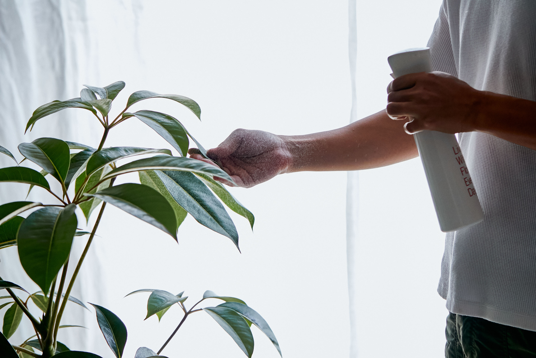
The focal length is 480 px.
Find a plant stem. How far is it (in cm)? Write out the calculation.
Location: (78, 269)
Endpoints: (53, 338), (112, 181)
Size in the image = sqrt((112 - 53)**2 + (338 - 181)**2) = 168 px
Actual size ~ 23.0 cm
Depth = focal length * actual size / size in the image = 480 * 23.0 / 168 = 65.7 cm
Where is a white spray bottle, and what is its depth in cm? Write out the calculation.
Location: (441, 158)
Endpoints: (406, 50), (464, 226)
Size in the image = sqrt((464 - 406)**2 + (226 - 50)**2) = 185 px
Actual size ~ 29.5 cm
Depth = focal length * actual size / size in the image = 480 * 29.5 / 185 = 76.5 cm
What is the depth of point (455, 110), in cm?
73.0
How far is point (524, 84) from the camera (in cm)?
80.9
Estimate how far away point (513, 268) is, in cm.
82.6
